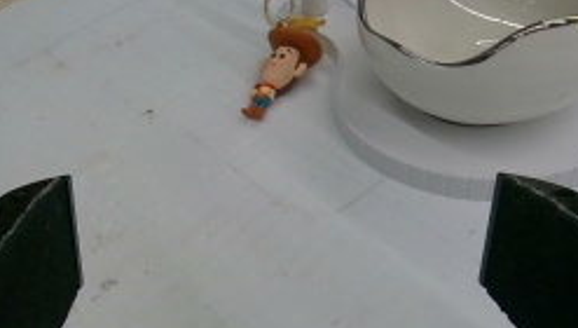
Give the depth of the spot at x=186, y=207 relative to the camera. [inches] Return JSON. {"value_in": 11.3}
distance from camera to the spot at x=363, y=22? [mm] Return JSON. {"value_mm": 281}
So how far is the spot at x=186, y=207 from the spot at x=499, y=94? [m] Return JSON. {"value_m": 0.170}
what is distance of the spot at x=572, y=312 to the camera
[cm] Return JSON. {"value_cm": 8.3}
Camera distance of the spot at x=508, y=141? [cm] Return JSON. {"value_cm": 28.2}
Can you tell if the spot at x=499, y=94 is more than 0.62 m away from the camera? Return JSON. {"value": false}
